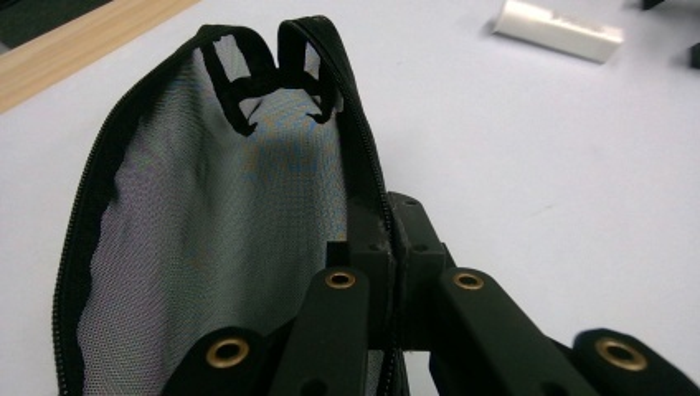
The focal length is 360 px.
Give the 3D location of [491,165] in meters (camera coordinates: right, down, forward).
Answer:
(0.086, -0.020, 0.218)

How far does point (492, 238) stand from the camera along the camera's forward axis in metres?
0.192

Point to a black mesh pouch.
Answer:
(205, 223)

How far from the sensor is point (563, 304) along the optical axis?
173 millimetres

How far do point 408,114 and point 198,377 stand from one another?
0.705 feet

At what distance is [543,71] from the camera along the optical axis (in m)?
0.268

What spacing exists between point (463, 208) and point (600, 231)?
0.248ft

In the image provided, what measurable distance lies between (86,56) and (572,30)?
0.360 metres

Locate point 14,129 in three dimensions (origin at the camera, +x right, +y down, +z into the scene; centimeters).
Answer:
(-21.0, -4.3, 22.3)

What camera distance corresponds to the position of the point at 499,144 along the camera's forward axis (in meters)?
0.228

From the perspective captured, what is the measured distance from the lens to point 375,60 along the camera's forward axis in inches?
10.60

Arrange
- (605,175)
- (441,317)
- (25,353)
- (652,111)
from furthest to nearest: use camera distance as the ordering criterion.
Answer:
(652,111) > (605,175) > (25,353) > (441,317)

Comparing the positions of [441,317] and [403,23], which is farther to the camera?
[403,23]

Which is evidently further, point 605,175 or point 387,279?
point 605,175

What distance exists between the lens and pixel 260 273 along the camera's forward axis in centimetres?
16.6

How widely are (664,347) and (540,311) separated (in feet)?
0.183

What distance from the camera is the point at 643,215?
20.2 cm

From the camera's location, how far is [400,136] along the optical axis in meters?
0.229
